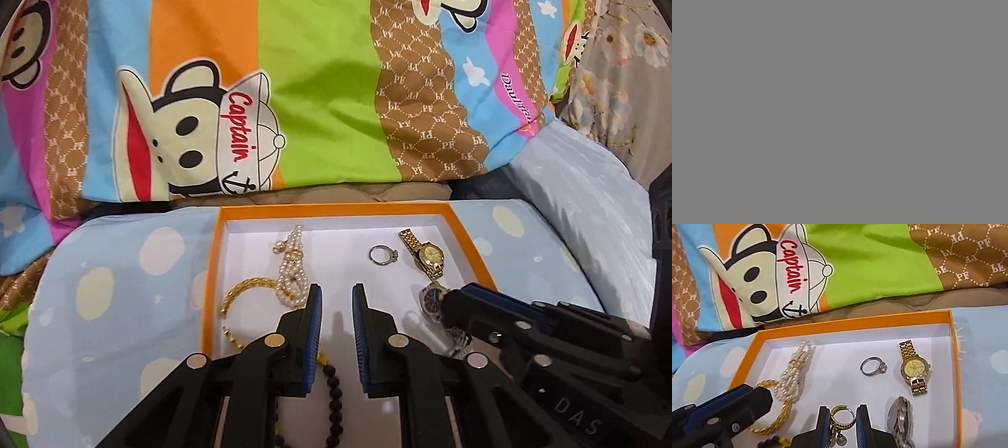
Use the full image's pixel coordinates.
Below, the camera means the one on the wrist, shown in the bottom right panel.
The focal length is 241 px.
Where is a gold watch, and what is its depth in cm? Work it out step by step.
Position in the image: (913, 371)
Opposite edges: (901, 374), (926, 360)
Apparent size = sqrt((926 - 901)^2 + (374 - 360)^2) = 29 px
Real size: about 2.3 cm
Depth = focal length * real size / apparent size = 241 * 2.3 / 29 = 19.1 cm
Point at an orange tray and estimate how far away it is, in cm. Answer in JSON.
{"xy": [957, 389], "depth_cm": 15.1}
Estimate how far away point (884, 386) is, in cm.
19.9
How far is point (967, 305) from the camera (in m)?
0.275
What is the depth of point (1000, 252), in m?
0.215
